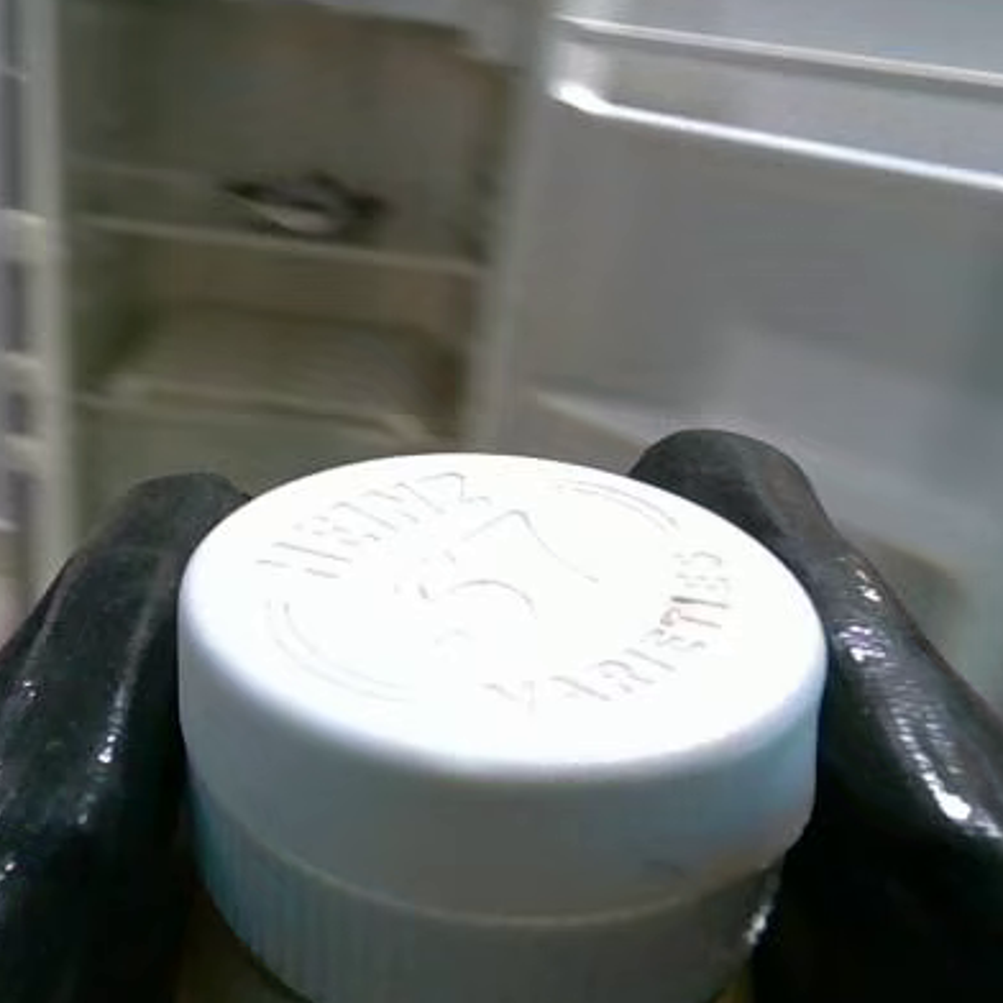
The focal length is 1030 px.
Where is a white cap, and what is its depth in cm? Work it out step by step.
Location: (502, 697)
Edge pixels: (190, 757), (812, 757)
Apparent size = 812 − 190 = 622 px
Real size ≈ 3.6 cm
Distance from the camera = focal length × real size / apparent size = 1030 × 3.6 / 622 = 6.0 cm
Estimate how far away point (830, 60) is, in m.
0.53
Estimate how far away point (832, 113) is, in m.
0.54
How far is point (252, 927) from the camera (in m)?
0.06
